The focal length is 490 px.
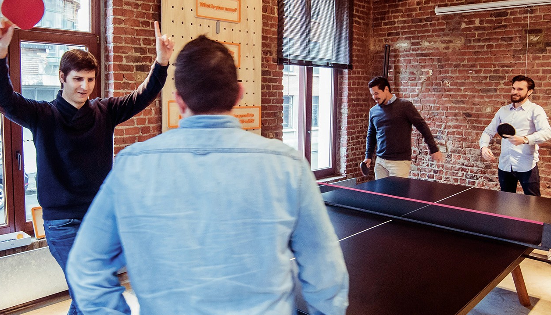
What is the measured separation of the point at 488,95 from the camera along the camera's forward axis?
5.43 m

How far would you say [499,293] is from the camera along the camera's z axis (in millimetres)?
3718

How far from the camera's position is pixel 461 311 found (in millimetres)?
1648

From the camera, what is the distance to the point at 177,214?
1085mm

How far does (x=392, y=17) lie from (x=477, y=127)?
1750mm

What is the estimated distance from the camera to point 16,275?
3322 mm

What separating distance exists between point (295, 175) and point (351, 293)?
81cm

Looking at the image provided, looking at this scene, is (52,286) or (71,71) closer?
(71,71)

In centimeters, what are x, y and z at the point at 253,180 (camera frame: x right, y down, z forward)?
(-5, 5, 109)

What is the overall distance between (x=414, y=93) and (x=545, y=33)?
5.11 feet

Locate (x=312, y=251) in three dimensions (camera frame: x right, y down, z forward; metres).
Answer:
(0.09, 0.22, 1.16)

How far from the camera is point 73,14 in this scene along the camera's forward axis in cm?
361

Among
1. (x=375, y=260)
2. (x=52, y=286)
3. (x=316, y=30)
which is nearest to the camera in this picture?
(x=375, y=260)

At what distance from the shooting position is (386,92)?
15.8 feet

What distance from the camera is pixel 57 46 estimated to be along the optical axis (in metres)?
3.56

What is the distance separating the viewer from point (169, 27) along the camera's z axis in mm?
3914

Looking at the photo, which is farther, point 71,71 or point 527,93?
point 527,93

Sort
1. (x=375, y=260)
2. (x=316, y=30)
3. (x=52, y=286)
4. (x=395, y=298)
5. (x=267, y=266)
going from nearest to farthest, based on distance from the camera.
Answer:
(x=267, y=266) → (x=395, y=298) → (x=375, y=260) → (x=52, y=286) → (x=316, y=30)

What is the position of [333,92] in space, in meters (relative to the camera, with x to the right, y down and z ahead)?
(0.72, -0.81, 6.10)

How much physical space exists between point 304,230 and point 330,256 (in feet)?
0.29

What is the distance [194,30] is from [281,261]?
3350mm

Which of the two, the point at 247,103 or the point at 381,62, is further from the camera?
the point at 381,62

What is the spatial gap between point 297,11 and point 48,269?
3.51 metres
